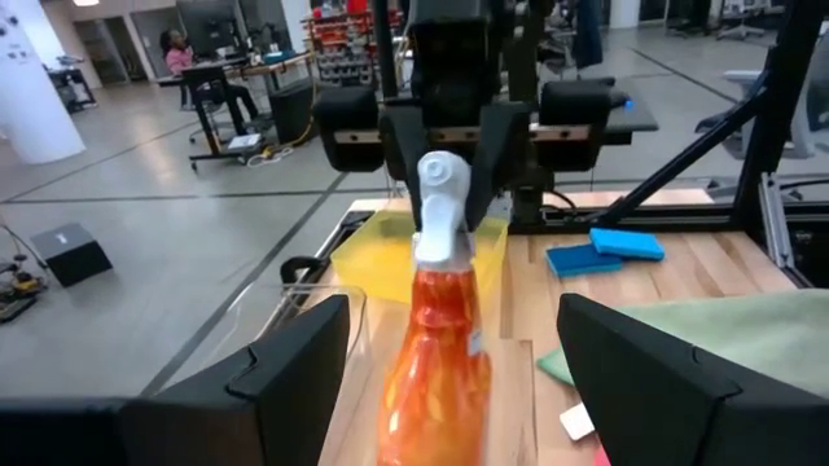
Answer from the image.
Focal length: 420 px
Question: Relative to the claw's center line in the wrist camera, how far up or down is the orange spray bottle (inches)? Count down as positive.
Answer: 4.0

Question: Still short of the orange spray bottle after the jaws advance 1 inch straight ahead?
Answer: Yes

